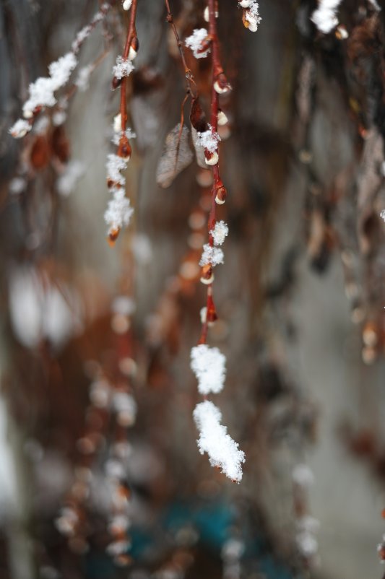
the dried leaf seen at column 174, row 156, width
1.1 centimetres
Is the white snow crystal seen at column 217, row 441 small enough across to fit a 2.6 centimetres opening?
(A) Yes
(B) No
(A) Yes
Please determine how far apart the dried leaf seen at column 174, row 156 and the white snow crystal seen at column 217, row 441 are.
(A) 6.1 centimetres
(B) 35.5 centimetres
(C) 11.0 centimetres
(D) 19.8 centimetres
(C) 11.0 centimetres
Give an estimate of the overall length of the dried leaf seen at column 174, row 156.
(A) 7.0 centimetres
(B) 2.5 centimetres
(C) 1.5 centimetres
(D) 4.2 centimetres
(B) 2.5 centimetres
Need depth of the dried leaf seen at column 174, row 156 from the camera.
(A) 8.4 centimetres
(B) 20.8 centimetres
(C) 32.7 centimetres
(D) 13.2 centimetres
(C) 32.7 centimetres
